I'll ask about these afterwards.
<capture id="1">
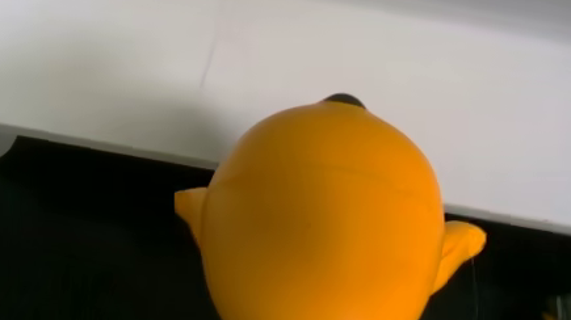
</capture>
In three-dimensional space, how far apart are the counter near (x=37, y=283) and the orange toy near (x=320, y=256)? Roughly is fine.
about 0.31 meters
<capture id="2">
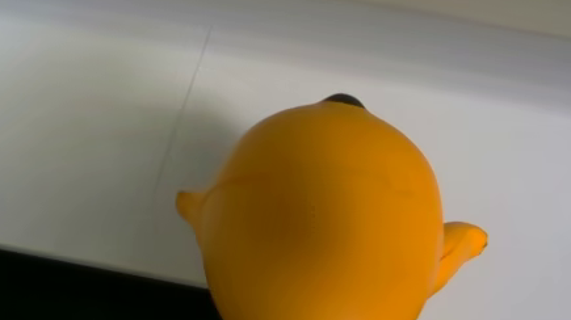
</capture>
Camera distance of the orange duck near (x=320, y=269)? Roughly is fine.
about 0.07 meters
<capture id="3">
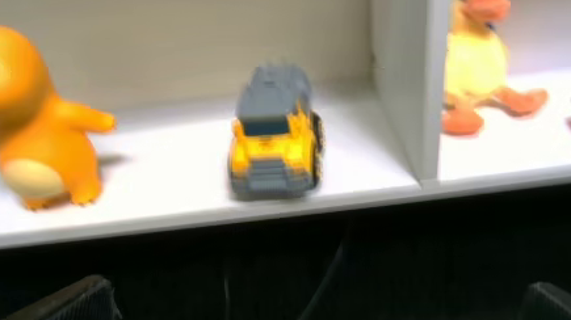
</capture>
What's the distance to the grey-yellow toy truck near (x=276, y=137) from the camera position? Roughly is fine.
about 0.29 meters
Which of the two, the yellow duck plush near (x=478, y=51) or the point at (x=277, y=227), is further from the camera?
the point at (x=277, y=227)
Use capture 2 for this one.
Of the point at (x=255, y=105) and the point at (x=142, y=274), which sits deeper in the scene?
the point at (x=255, y=105)
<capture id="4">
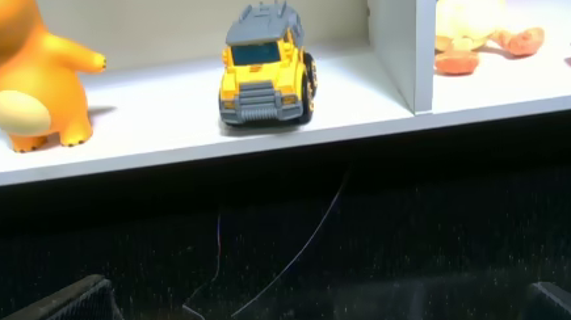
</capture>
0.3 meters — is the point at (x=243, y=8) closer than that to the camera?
no
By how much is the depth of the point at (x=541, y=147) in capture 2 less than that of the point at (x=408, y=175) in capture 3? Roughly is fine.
0.08 meters
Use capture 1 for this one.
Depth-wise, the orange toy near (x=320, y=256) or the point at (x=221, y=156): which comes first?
the orange toy near (x=320, y=256)
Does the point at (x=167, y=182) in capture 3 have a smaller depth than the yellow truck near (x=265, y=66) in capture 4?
no
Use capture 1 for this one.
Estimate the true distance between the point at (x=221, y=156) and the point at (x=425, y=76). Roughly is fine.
about 0.14 meters
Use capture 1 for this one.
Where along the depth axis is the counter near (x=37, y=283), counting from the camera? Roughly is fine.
about 0.30 meters
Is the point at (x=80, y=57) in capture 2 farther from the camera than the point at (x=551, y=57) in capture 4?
no
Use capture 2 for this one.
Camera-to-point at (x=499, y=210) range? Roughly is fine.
about 0.22 meters
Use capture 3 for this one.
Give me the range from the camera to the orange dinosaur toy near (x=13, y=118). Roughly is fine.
about 0.28 meters
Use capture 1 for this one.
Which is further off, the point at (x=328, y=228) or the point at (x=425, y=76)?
the point at (x=425, y=76)
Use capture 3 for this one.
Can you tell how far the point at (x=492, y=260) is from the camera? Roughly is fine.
about 0.35 meters
